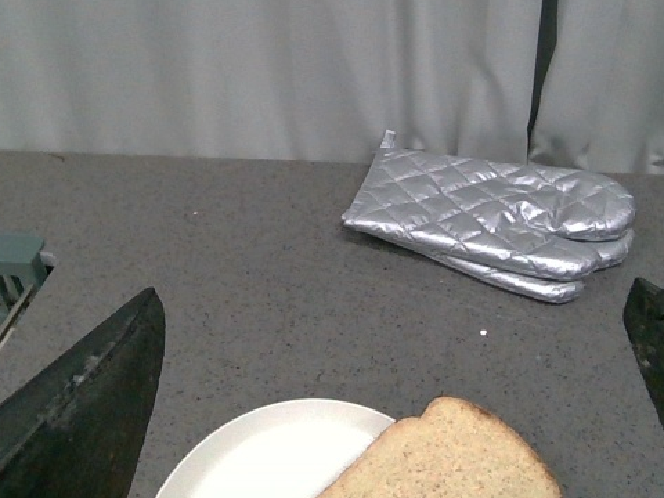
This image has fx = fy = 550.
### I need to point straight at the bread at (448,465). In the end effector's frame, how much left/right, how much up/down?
right by 5.4 cm and down by 21.8 cm

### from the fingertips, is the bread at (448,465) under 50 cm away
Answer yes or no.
yes

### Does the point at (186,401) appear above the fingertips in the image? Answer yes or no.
no

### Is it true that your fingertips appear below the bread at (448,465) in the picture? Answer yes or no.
no

